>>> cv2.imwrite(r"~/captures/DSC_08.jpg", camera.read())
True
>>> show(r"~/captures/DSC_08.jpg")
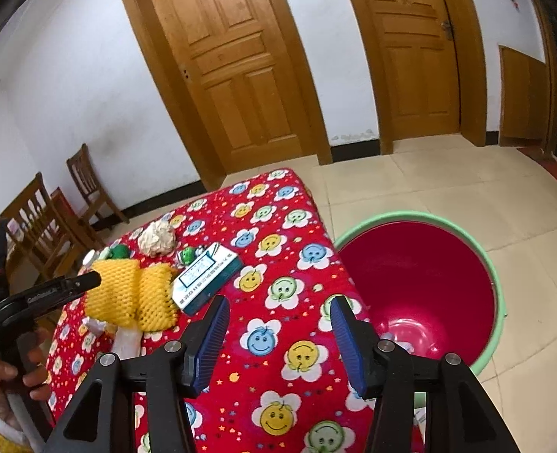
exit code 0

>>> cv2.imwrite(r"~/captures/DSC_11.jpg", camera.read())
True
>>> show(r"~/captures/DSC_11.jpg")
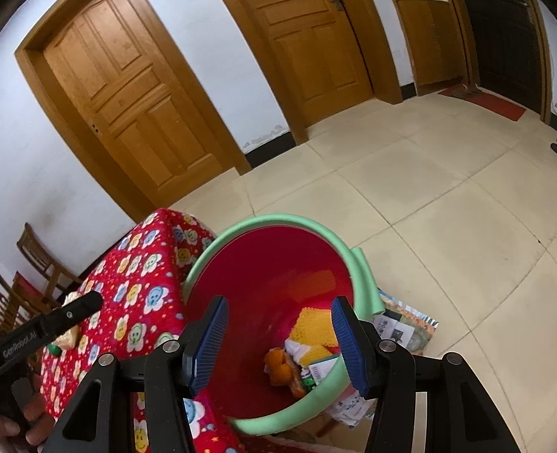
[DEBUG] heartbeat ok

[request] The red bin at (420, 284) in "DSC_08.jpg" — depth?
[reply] 0.326 metres
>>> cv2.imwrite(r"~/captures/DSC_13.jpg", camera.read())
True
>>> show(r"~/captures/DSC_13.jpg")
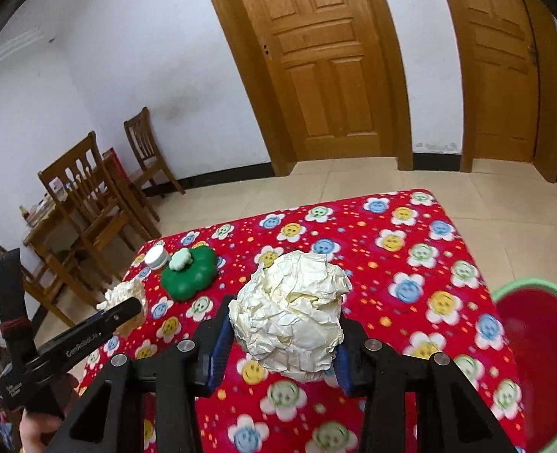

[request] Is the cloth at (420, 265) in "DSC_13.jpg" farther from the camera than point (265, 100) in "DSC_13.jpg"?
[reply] no
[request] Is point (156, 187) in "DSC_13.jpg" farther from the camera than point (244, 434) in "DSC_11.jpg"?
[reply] yes
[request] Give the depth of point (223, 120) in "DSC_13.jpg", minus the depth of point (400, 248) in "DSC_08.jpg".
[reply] 1.235 metres
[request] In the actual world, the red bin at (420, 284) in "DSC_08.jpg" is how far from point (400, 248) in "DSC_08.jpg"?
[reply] 0.084 metres
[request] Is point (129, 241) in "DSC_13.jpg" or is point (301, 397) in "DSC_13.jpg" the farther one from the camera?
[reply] point (129, 241) in "DSC_13.jpg"
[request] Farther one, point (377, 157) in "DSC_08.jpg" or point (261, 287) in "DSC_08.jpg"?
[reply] point (377, 157) in "DSC_08.jpg"
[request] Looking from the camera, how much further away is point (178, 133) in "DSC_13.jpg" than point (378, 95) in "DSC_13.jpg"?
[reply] 0.468 metres
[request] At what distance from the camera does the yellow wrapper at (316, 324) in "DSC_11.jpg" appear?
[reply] 0.387 metres
